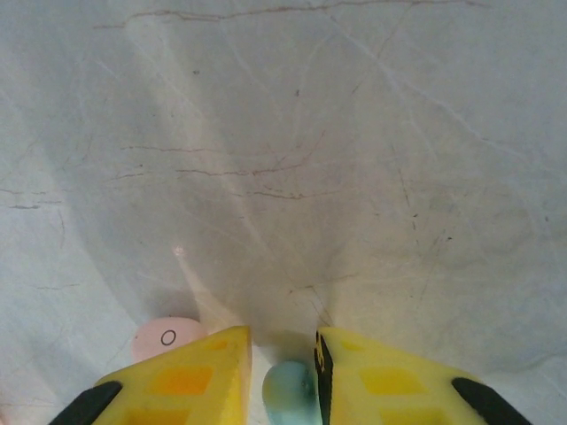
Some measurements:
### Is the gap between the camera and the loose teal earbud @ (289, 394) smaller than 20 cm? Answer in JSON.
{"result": true}

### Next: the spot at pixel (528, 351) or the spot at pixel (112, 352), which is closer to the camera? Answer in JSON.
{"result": "spot at pixel (528, 351)"}

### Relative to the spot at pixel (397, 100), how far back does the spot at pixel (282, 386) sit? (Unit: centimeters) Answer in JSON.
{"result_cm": 2.4}

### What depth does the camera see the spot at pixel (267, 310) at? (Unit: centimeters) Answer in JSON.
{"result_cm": 9.2}

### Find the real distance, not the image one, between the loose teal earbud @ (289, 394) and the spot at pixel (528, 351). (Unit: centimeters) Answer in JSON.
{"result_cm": 5.8}

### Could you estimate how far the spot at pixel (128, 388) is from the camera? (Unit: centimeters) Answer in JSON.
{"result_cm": 6.1}

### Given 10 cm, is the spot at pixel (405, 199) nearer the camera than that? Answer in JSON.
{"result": true}

